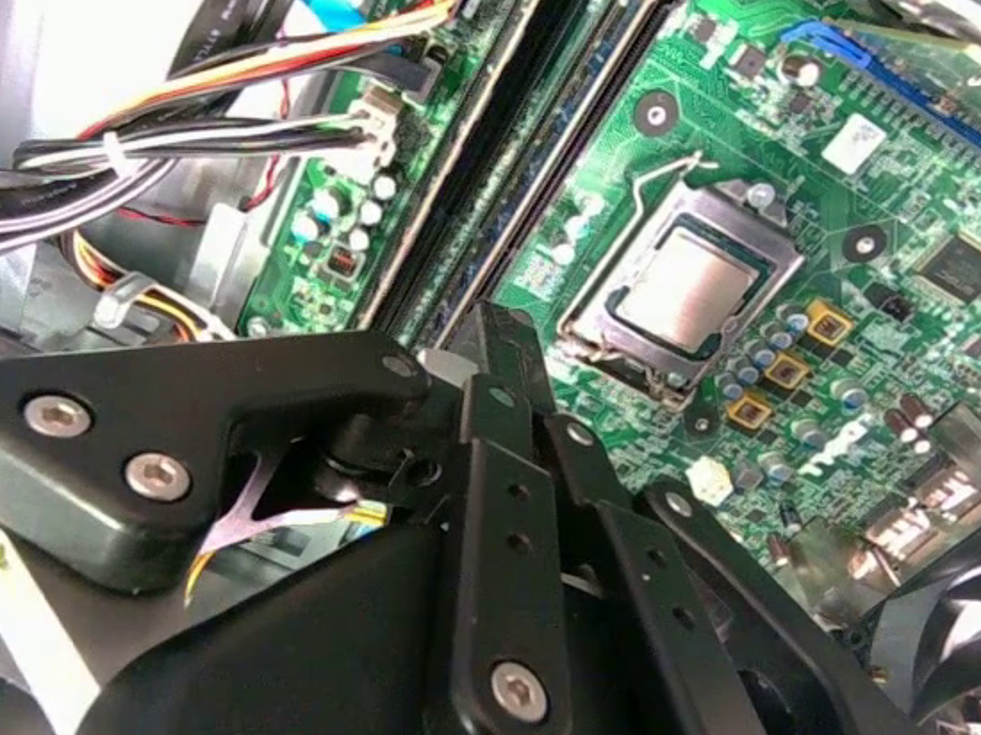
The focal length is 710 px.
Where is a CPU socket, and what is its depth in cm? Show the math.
Pixel: (687, 275)
Edge pixels: (607, 372), (750, 201)
Size in pixels = √((750 - 607)² + (372 - 201)²) = 223 px
Physical size ≈ 6.8 cm
Distance from the camera = focal length × physical size / size in pixels = 710 × 6.8 / 223 = 21.7 cm
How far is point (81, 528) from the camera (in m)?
0.07
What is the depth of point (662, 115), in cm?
19.1
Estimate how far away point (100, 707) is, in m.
0.06
